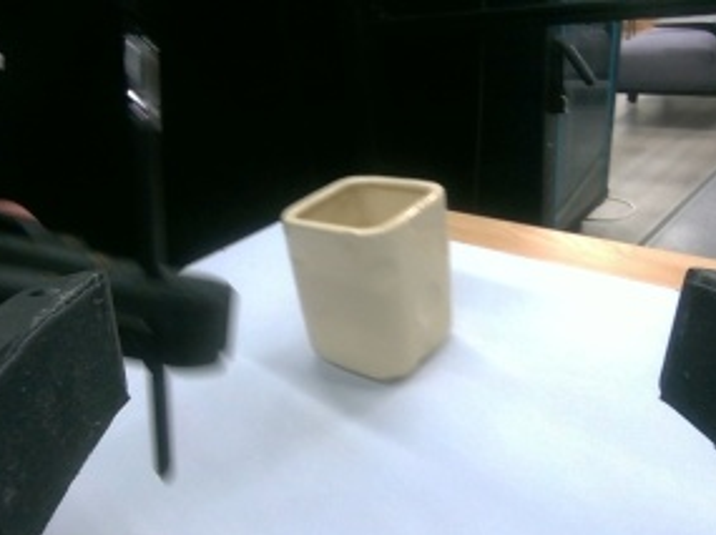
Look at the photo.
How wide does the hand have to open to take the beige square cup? Roughly 3.7 inches.
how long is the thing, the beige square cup It measures roughly 5.4 inches.
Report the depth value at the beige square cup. Estimated at 12.8 inches.
